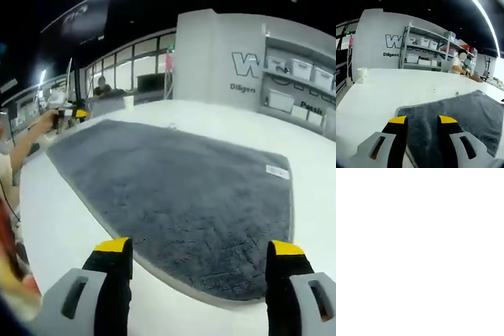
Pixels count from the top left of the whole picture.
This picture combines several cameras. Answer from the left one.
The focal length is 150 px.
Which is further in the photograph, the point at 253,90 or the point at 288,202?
the point at 253,90

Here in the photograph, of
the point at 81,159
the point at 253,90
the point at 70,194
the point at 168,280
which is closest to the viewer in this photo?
the point at 168,280

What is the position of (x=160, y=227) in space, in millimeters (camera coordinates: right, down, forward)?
(-10, 68, 162)

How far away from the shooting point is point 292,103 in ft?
4.580

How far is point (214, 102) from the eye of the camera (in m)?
2.481

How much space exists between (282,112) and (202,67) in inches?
64.45

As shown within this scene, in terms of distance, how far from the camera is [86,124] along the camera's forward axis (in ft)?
2.208

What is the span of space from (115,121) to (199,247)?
2.020ft

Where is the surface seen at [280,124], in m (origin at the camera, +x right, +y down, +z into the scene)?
(0.617, -0.259, 0.624)

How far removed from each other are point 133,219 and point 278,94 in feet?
7.573

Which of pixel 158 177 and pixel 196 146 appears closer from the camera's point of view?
pixel 158 177

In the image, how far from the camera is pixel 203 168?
0.259 meters

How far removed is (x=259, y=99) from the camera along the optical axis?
189.8cm

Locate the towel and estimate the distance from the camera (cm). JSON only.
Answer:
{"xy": [173, 203], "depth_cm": 19.5}

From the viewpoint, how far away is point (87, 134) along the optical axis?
489mm

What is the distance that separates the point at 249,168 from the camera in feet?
0.825

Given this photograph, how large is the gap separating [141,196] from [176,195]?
52 millimetres

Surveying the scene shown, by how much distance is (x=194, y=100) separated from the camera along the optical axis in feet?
8.567
